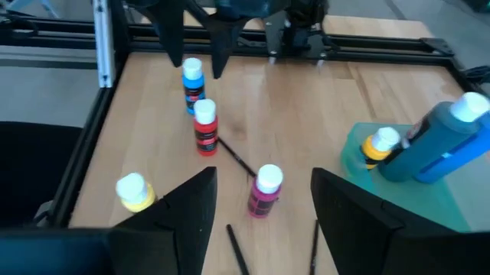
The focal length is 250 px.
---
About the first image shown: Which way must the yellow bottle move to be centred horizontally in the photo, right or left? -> Right.
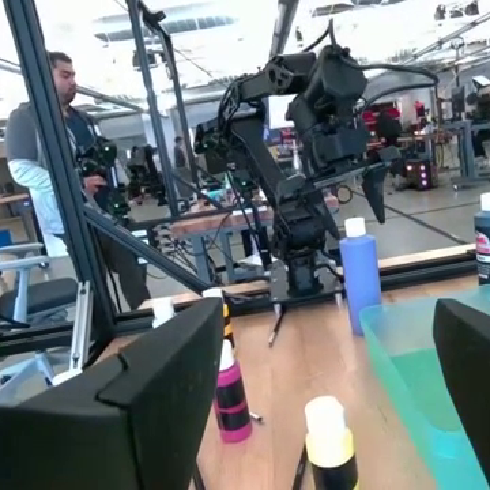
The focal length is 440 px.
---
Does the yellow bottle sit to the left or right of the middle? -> Right.
